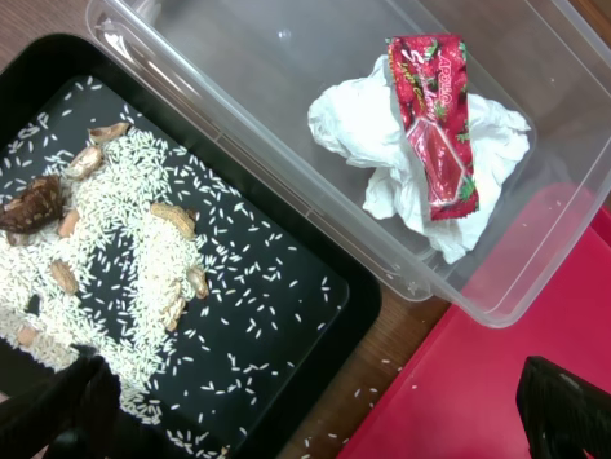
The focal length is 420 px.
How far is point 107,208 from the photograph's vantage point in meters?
0.286

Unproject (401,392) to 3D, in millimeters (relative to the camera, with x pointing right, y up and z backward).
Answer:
(76, -129, -329)

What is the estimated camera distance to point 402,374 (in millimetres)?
330

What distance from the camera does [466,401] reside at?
341mm

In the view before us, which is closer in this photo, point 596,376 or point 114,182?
point 114,182

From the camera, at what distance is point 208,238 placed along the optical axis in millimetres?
300

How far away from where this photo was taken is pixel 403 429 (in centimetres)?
32.9

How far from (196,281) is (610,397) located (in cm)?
26.2

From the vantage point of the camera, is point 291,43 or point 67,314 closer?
point 67,314

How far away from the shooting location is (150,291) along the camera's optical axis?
292mm

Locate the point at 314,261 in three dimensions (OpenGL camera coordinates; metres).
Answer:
(0.007, -0.024, -0.317)

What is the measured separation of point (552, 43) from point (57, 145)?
33.5 centimetres

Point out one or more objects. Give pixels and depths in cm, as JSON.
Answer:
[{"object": "wrapper", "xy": [434, 106], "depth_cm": 28.3}, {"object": "napkin", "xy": [383, 159], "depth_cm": 28.3}, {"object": "red tray", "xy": [552, 345], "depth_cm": 36.0}, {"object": "black tray", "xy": [266, 318], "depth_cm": 30.9}]

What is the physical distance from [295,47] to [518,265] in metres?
0.222

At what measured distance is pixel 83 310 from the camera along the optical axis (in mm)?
282

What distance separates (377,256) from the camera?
321 mm

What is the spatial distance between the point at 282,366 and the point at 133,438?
0.111 m

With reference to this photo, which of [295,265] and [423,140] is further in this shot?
[295,265]
